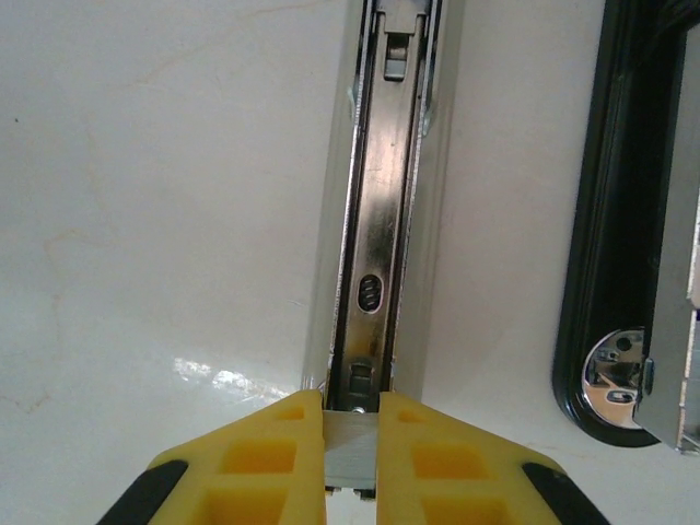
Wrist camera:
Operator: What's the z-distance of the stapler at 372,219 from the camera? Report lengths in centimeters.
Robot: 10.4
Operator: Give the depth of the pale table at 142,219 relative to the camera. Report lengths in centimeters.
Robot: 13.8
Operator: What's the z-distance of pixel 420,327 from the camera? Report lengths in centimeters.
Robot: 13.0
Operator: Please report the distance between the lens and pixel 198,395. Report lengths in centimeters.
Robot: 14.1
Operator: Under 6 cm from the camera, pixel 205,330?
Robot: nope
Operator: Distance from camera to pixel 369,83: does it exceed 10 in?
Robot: nope
